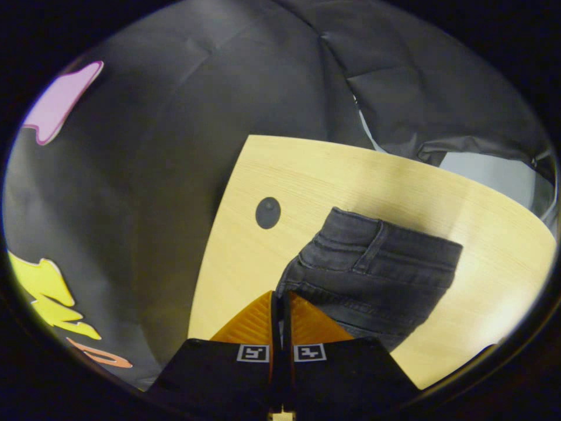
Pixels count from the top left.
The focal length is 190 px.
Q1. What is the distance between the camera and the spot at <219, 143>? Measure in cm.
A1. 31.6 cm.

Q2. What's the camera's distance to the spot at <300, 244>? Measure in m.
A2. 0.253 m.

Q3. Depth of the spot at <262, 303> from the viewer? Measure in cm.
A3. 12.0 cm.

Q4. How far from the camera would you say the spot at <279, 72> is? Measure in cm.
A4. 29.6 cm.

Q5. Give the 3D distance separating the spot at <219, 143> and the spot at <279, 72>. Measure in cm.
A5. 22.2 cm.

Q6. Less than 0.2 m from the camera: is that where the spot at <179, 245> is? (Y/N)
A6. N.

